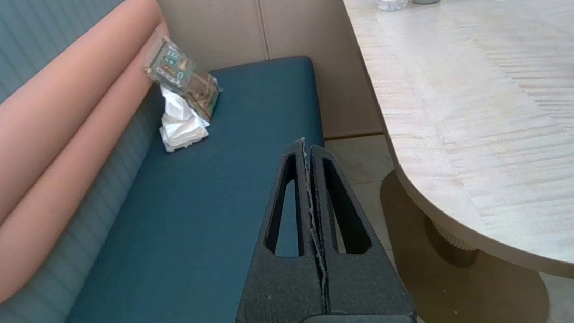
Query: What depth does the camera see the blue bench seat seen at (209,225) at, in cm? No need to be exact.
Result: 82
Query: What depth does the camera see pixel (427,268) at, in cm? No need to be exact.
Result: 114
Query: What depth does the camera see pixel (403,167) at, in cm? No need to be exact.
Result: 39
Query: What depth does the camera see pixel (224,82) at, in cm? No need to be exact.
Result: 141
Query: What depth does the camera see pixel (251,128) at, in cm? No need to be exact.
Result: 112
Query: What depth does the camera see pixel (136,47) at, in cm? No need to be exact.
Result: 103
